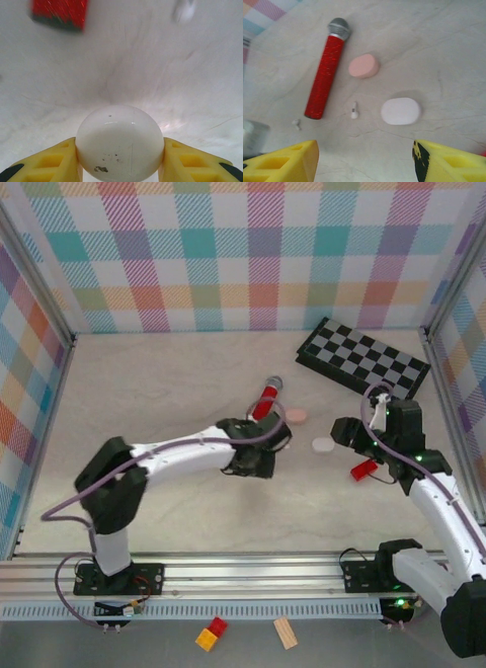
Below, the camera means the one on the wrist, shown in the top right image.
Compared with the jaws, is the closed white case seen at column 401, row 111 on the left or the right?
right
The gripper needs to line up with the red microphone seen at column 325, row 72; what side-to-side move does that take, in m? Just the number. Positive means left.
0.084
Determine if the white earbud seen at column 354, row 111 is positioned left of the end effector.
Yes.
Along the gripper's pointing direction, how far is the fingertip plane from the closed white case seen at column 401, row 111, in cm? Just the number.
11.7
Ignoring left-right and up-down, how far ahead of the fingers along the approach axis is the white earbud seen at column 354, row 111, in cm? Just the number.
17.0
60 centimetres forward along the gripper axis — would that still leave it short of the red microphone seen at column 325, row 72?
No.
